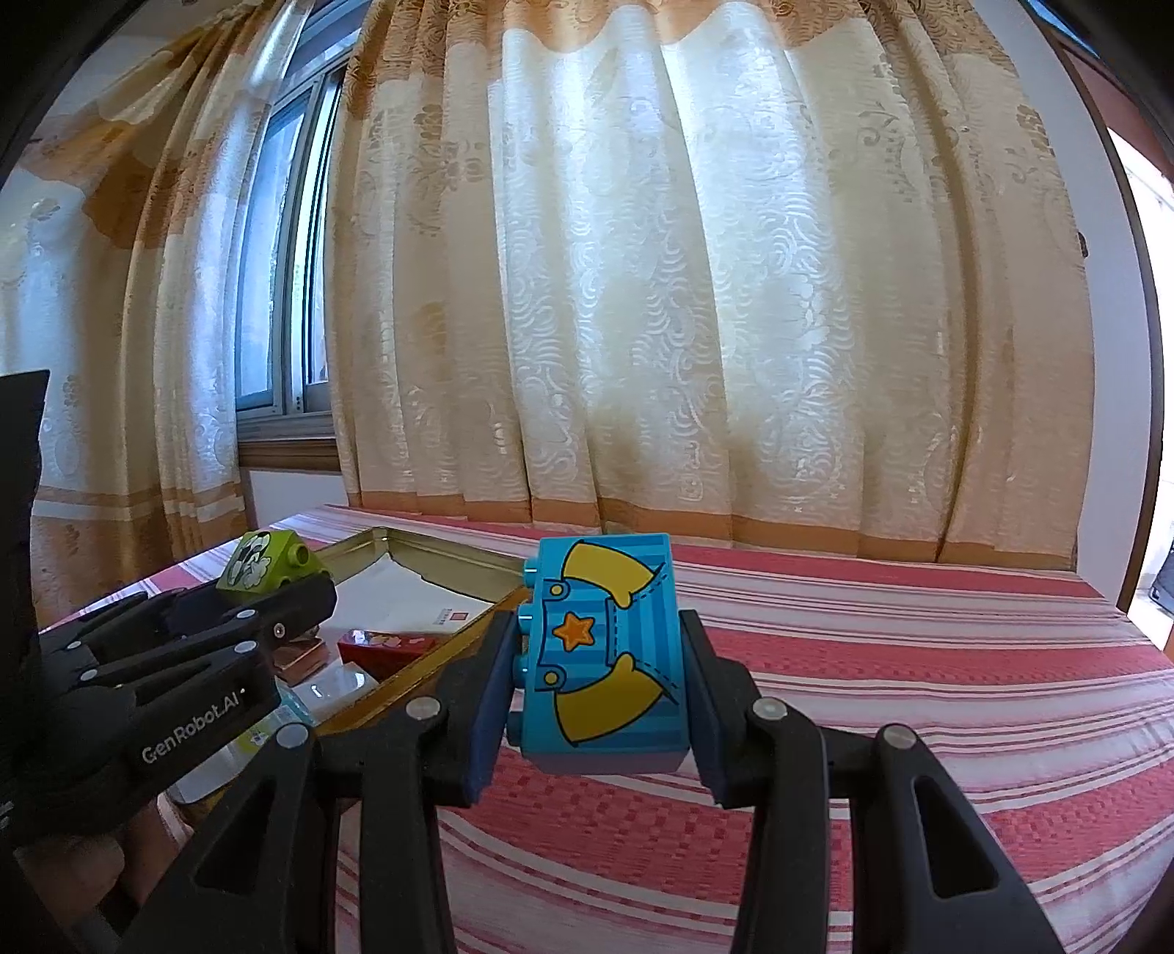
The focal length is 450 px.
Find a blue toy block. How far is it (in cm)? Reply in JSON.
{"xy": [606, 654], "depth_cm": 10.6}
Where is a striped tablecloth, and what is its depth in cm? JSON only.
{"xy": [918, 661], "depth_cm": 26.0}
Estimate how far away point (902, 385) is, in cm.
39.0
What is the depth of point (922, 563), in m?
0.424
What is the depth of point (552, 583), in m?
0.121
